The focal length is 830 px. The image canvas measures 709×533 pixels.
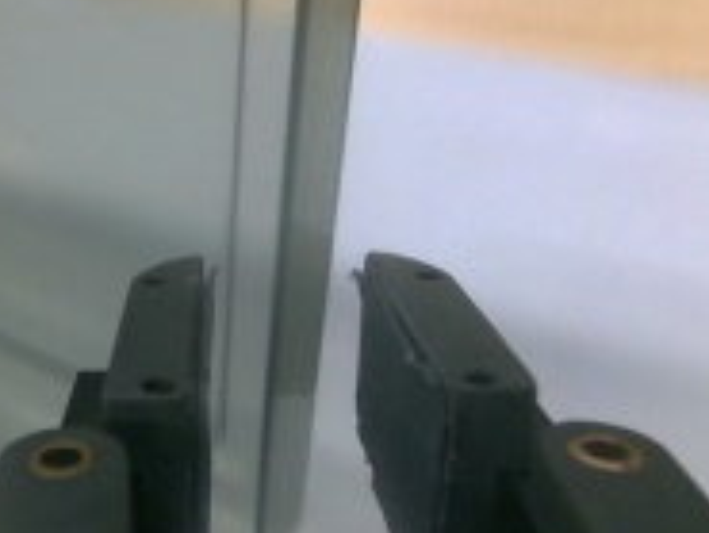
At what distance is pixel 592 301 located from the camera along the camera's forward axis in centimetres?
16.9

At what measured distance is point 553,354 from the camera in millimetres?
164

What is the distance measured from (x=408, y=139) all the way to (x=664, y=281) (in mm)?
64

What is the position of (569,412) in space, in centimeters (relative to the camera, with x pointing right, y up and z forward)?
(3.7, -2.6, 15.7)

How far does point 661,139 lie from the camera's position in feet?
0.615

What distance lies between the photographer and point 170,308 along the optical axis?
90 millimetres

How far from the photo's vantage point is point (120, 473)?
0.065 meters

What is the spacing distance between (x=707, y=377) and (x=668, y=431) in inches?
0.49

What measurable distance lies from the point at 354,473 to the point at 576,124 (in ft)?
0.304

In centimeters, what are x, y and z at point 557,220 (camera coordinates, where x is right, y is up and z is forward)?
(4.0, 0.9, 18.0)

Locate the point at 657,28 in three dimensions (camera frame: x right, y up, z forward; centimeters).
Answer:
(7.8, 6.3, 23.6)

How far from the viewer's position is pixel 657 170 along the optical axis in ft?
0.601

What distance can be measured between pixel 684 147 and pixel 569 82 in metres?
0.030

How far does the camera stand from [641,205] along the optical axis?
0.587 feet

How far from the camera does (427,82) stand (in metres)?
0.208

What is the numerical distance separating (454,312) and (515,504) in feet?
0.073

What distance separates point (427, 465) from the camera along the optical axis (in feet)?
0.258
